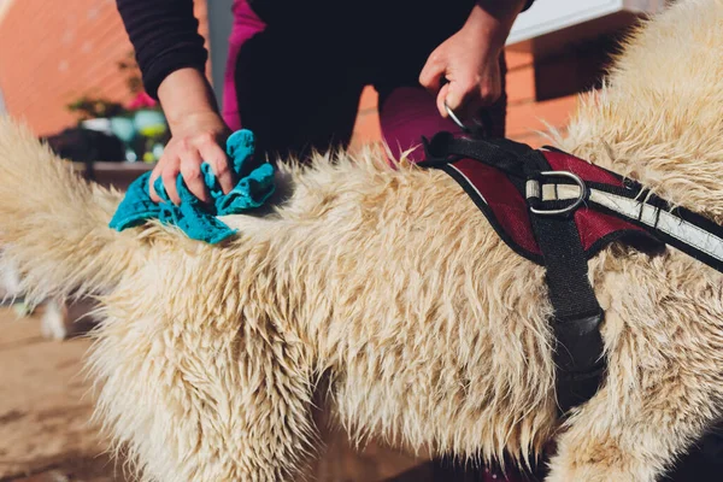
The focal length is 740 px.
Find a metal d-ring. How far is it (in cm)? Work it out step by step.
Pixel: (566, 207)
Endpoints: (547, 215), (576, 175)
Size in pixels = sqrt((576 - 547)^2 + (215 - 175)^2) = 49 px
Physical size: about 5.2 cm
Depth = focal length * physical size / size in pixels = 740 * 5.2 / 49 = 78.5 cm
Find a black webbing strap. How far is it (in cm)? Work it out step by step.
Pixel: (558, 268)
Endpoints: (488, 142), (599, 383)
Size in pixels = sqrt((599 - 488)^2 + (383 - 142)^2) = 265 px
Physical size: about 28.4 cm
Depth = focal length * physical size / size in pixels = 740 * 28.4 / 265 = 79.3 cm
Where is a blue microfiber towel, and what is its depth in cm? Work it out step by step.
Pixel: (192, 205)
Endpoints: (110, 225), (272, 172)
Size in pixels = sqrt((272 - 110)^2 + (225 - 172)^2) = 170 px
Physical size: about 18.8 cm
Depth = focal length * physical size / size in pixels = 740 * 18.8 / 170 = 81.8 cm
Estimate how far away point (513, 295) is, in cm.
79.3
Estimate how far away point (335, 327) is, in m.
0.790
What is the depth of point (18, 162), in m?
0.847
